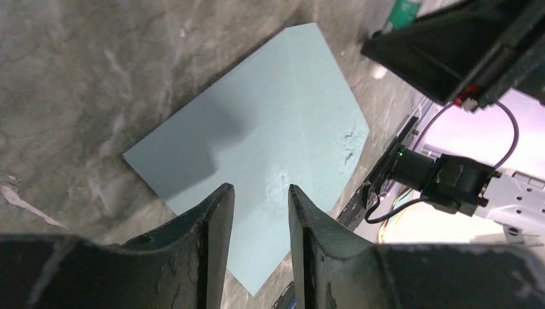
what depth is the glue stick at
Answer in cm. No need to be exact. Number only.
22
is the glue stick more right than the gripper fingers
yes
